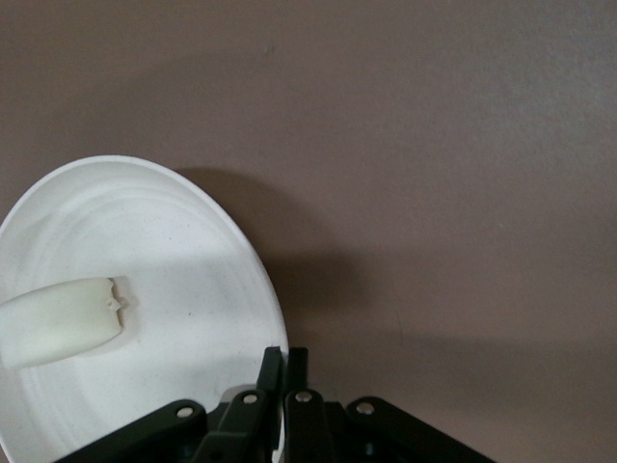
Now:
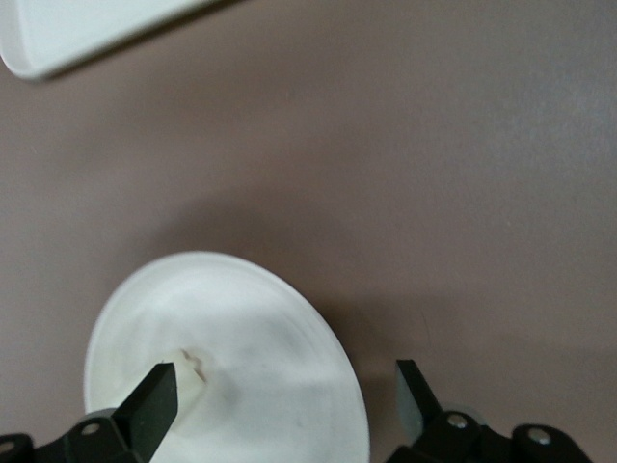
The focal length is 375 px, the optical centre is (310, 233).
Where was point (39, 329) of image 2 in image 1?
out of view
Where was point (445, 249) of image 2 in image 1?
[432, 247]
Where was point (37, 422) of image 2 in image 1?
out of view
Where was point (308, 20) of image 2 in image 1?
out of view
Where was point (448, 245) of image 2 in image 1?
[435, 243]
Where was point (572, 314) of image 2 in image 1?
[556, 329]
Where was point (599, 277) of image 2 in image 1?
[591, 292]
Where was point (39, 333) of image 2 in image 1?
out of view
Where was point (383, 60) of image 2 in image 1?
[384, 19]
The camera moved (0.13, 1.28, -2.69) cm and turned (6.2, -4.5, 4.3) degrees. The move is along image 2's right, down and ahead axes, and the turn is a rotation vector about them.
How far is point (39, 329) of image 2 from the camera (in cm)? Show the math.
Match in image 1: out of view, so can't triangulate
Depth ≈ 31.2 cm
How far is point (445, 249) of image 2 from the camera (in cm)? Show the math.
Match in image 1: (432, 247)
Lens distortion: small
Without the rotation = (432, 247) rotated by (-6.2, 4.5, -4.3) degrees = (469, 278)
Parallax in y = 278 − 249 = 29 px
Pixels from centre = 278 − 233 = 45 px
Depth = (focal length × move down − pixels from centre × move ahead) ÷ parallax = (375 × 1.28 − 45 × (-2.69)) ÷ 29 = (480 − (-121.05)) ÷ 29 = 601.05 ÷ 29 = 20.7 cm
